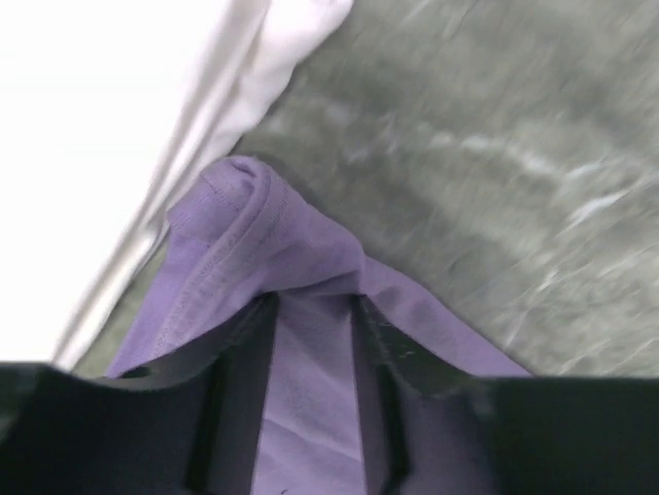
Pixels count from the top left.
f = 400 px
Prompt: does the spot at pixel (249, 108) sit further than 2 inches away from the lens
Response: yes

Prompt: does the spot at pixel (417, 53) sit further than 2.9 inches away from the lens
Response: yes

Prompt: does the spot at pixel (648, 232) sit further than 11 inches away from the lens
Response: no

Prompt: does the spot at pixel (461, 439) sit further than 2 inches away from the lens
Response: no

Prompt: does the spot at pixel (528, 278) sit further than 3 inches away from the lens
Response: yes

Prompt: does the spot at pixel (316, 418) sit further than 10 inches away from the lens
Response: no

